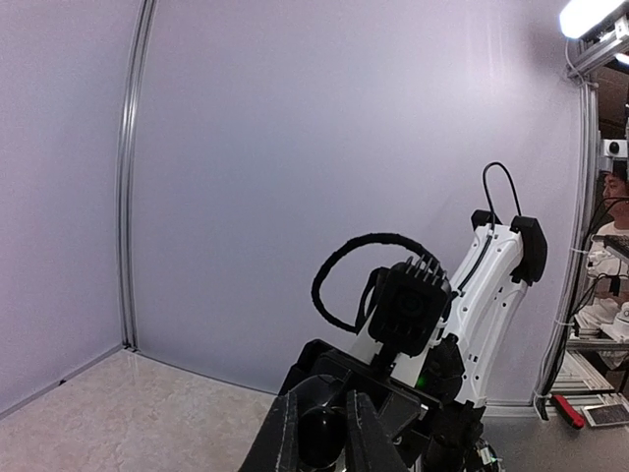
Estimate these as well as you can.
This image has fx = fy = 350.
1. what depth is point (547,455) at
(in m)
0.444
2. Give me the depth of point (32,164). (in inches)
19.8
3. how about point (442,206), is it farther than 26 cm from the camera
Yes
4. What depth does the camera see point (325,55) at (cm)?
63.5
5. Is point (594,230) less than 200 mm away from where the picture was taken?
No
